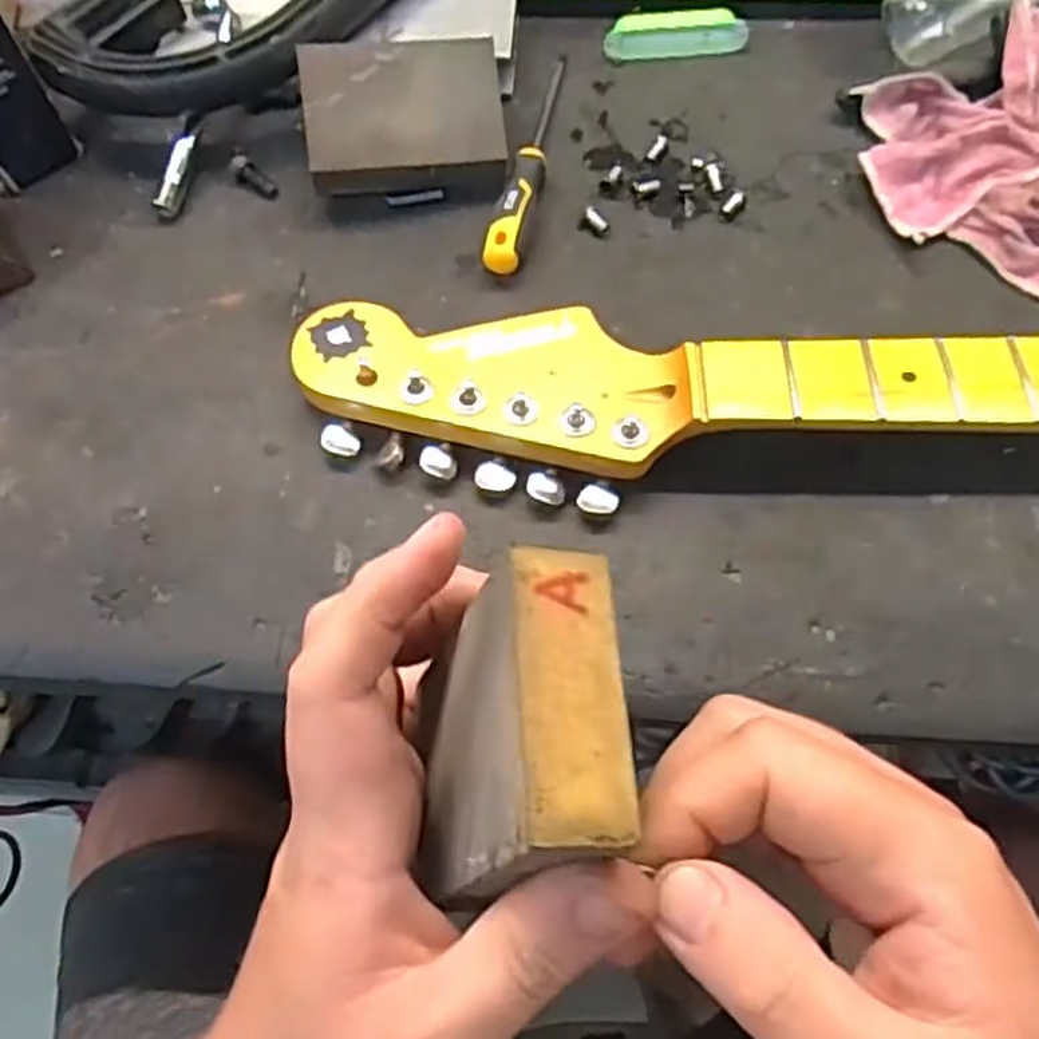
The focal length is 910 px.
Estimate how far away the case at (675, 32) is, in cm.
52.8
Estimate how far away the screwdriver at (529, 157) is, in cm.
48.1
